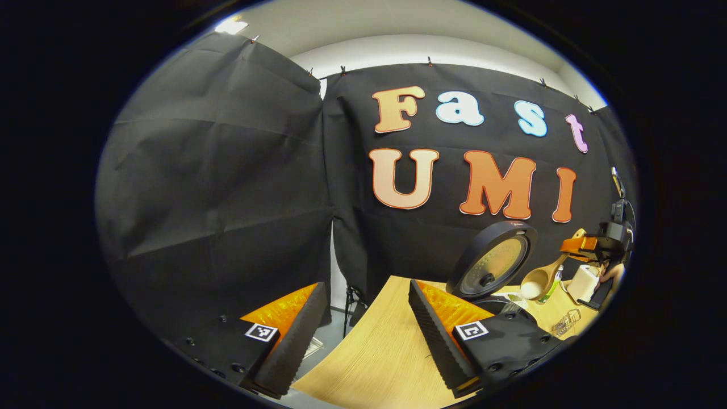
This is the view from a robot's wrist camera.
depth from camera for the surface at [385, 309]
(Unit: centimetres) 58.3 centimetres.
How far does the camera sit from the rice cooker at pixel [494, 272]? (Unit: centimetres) 34.5 centimetres.
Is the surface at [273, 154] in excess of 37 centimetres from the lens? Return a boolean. True
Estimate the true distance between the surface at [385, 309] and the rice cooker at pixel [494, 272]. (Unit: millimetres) 426 millimetres.
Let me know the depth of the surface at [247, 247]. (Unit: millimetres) 520 millimetres.
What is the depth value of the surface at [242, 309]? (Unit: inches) 18.2 inches.
